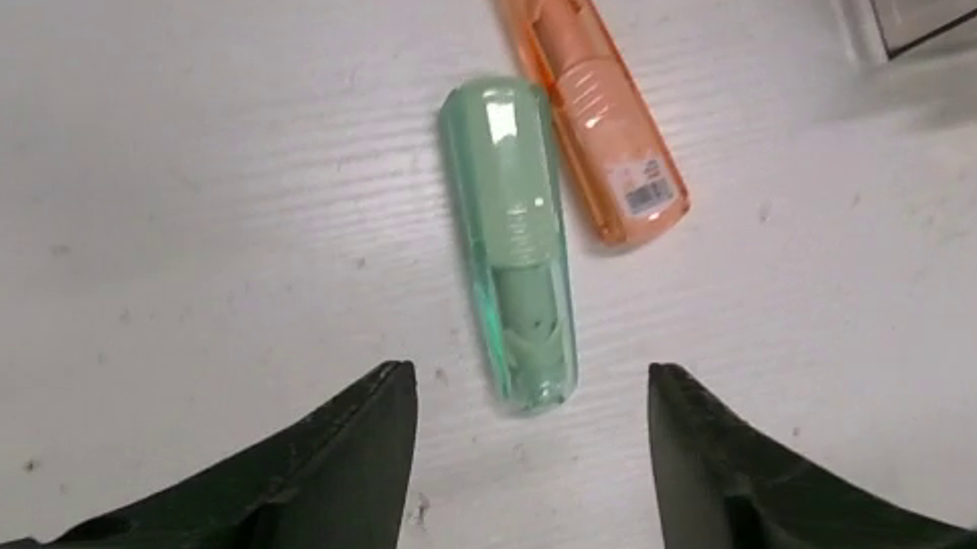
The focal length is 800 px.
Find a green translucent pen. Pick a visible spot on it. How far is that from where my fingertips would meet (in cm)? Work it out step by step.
Where the fingertips would meet: pixel (525, 379), depth: about 14.9 cm
Green translucent pen: pixel (495, 120), depth: about 20.0 cm
Forward = object depth - fingertip depth = 20.0 - 14.9 = 5.1 cm
Right of the fingertips: about -1.0 cm
Down from the fingertips: about -6.0 cm
Total distance = sqrt(forward^2 + right^2 + down^2) = sqrt(5.1^2 + (-1.0)^2 + (-6.0)^2) = 7.9 cm
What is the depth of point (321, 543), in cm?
9.4
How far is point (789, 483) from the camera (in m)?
0.087
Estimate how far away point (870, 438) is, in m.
0.236
